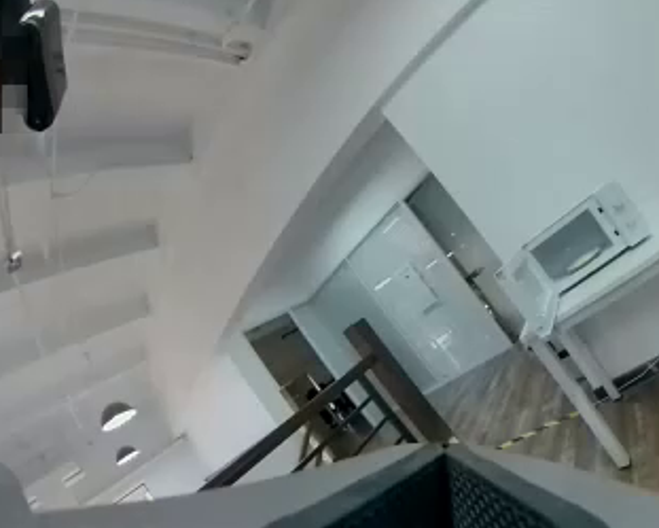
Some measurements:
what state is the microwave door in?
Open
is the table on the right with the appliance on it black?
No, that table is white.
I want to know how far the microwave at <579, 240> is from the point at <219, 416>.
18.7 feet
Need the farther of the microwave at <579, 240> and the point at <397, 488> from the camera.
the microwave at <579, 240>
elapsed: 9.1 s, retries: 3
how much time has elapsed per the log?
9.1 s
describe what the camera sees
A tilted view of a white-walled room with a wood-look floor, a microwave on a white table, a dark railing, glossy white panels and ceiling beams with hanging lamps.
